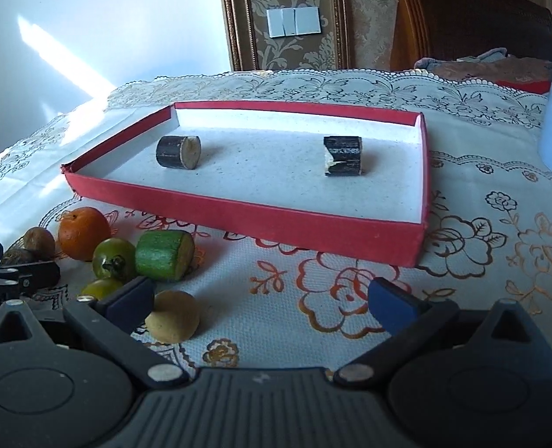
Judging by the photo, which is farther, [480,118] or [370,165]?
[480,118]

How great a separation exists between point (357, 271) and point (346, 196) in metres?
0.077

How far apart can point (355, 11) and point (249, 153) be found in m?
0.955

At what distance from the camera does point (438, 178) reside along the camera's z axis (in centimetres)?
25.9

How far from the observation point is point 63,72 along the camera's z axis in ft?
2.392

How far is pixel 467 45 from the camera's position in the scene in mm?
1038

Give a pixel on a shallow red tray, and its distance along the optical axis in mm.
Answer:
[257, 215], 200 mm

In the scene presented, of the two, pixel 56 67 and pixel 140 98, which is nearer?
pixel 140 98

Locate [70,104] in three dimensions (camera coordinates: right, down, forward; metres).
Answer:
(-0.619, -0.351, 0.792)

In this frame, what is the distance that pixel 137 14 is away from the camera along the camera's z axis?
72.5cm

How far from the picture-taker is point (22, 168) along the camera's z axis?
37.9cm

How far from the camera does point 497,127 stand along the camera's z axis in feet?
1.102

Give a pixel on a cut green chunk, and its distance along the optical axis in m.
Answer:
(165, 255), 0.180 m

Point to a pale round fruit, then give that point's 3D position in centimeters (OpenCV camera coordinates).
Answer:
(173, 314), at (-5.0, 4.6, 15.3)

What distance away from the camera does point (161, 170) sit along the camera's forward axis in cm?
31.6

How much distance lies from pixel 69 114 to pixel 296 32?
684 mm

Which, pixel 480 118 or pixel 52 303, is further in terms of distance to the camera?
pixel 480 118

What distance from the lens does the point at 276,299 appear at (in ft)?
0.595

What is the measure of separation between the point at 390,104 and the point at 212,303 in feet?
1.215

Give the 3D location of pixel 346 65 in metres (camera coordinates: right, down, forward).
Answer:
(0.245, -0.532, 0.996)
